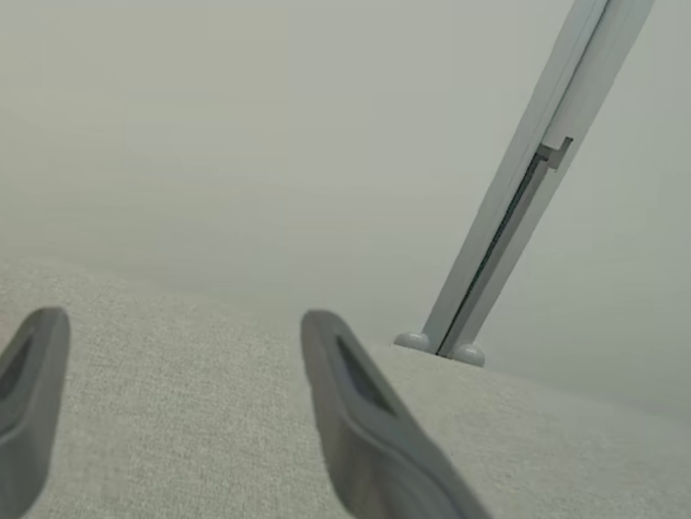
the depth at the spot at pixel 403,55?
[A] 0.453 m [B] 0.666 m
[B] 0.666 m
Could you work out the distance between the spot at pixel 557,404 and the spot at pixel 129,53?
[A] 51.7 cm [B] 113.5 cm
[A] 51.7 cm
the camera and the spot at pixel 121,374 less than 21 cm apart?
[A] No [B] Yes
[A] No
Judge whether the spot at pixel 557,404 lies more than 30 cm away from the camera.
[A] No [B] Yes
[B] Yes
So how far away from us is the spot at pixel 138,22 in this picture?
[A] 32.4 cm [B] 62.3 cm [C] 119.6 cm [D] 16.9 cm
[B] 62.3 cm
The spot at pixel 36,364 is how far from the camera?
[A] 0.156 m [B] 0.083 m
[B] 0.083 m
